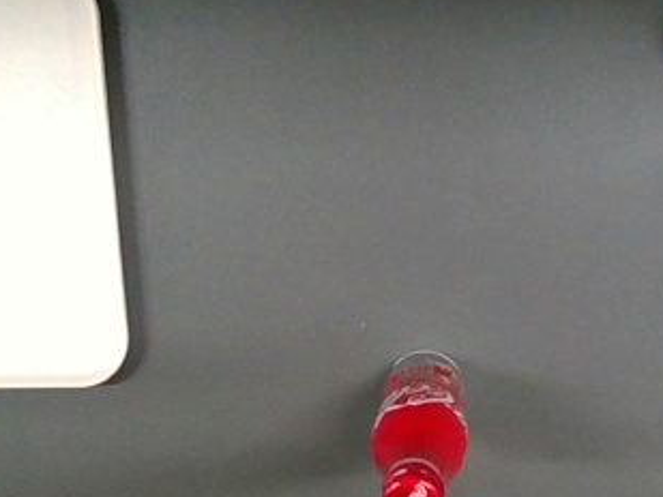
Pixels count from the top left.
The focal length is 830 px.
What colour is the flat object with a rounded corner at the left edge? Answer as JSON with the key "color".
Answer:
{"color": "white"}
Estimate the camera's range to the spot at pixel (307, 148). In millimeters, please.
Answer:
The depth of the spot at pixel (307, 148) is 533mm.
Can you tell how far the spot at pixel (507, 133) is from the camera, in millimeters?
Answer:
The depth of the spot at pixel (507, 133) is 517mm.
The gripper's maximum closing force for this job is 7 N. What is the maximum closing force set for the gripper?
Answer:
The maximum closing force is 7 N.
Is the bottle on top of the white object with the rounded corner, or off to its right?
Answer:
The bottle is off to the right of the white object.
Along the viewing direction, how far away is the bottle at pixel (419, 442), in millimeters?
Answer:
Measured from the camera, the bottle at pixel (419, 442) is 398mm away.
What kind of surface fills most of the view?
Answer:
Most of the view is a plain, dark grey, flat surface.
